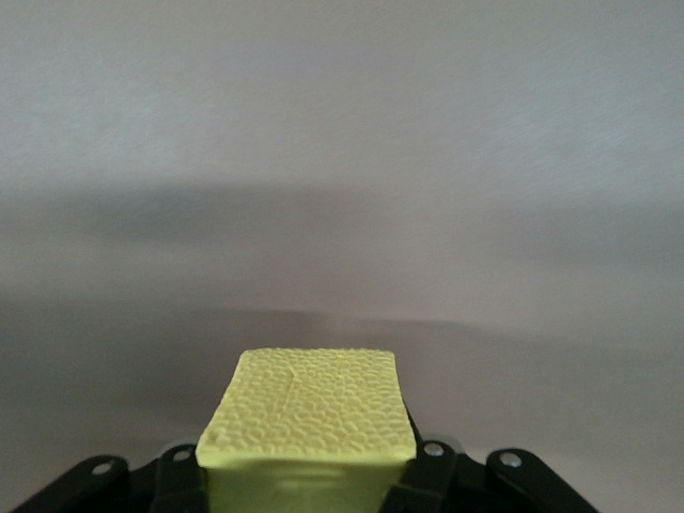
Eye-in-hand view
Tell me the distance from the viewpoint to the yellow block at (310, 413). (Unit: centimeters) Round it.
About 12 cm

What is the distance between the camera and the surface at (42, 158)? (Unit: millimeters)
About 223 mm

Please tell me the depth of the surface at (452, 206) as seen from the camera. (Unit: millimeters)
About 209 mm

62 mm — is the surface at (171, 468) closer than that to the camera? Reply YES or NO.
NO

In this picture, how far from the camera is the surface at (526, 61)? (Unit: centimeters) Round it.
About 19 cm

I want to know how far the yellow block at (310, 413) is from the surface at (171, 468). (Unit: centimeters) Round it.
About 4 cm

